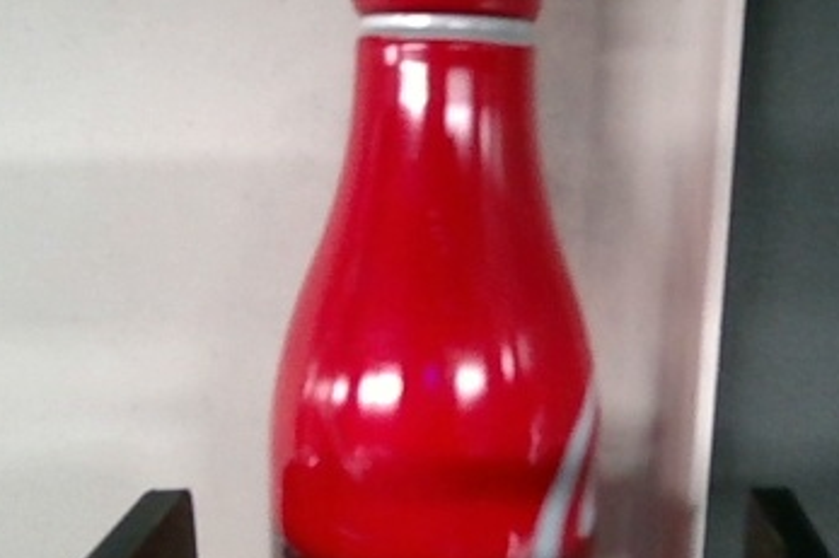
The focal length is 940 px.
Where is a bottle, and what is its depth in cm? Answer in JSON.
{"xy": [436, 428], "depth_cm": 13.4}
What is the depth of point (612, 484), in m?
0.181
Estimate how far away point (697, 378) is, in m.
0.174
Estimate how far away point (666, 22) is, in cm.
17.3
